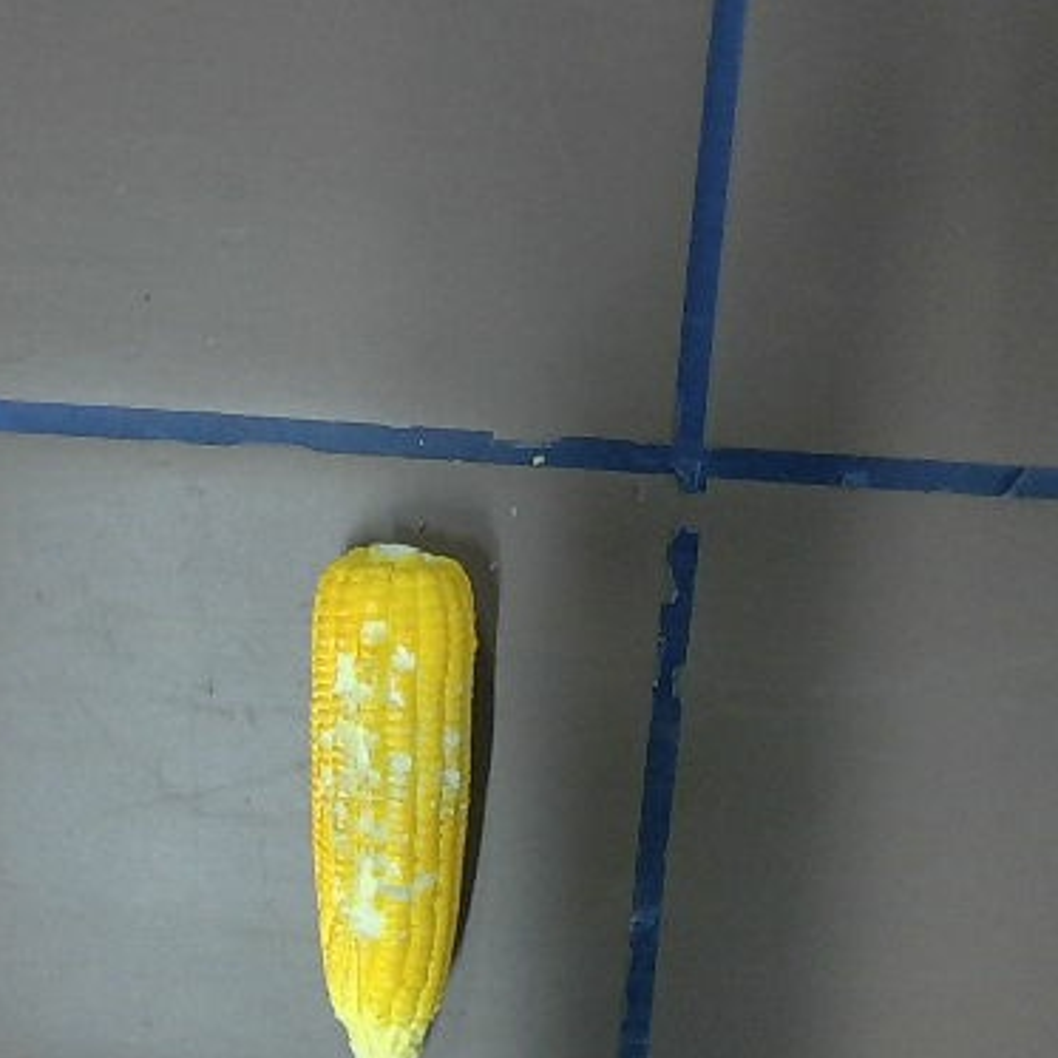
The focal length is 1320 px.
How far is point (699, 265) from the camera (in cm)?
45.2
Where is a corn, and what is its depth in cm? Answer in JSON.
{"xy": [398, 611], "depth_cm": 43.0}
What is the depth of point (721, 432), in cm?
46.4
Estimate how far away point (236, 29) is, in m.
0.44
